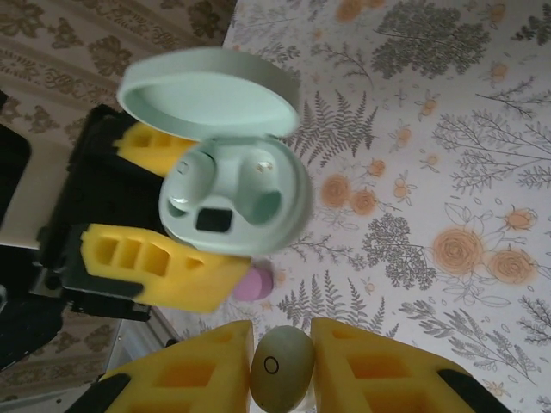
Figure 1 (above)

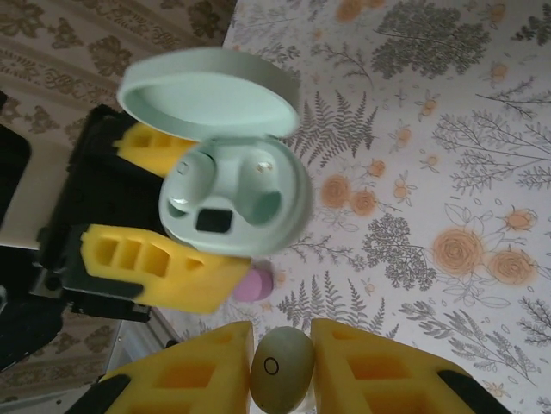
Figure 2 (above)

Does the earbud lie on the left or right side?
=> left
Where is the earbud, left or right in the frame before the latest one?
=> left
